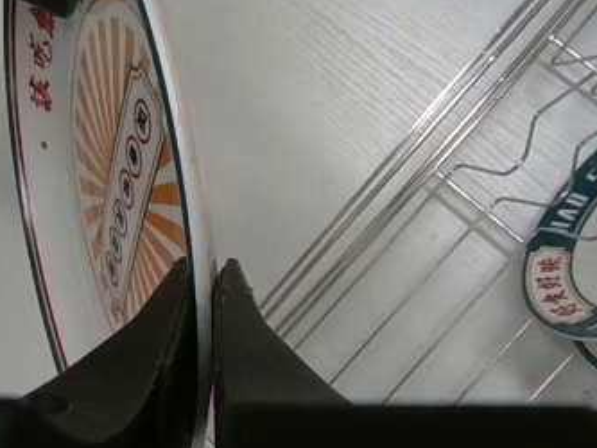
Operator: Estimate how far from the lens the surface at (72, 137) is. (in meters)
Robot: The surface at (72, 137) sits about 0.232 metres away.
Operator: How far is the surface at (72, 137) to the surface at (402, 117) in meters?
Robot: Just about 0.282 metres.
Operator: What's the camera's distance to the surface at (402, 117) in meters?
Robot: 0.471 metres, roughly.
Operator: Need depth of the surface at (233, 149) from the camera. (in meters)
Robot: Estimated at 0.484 metres.
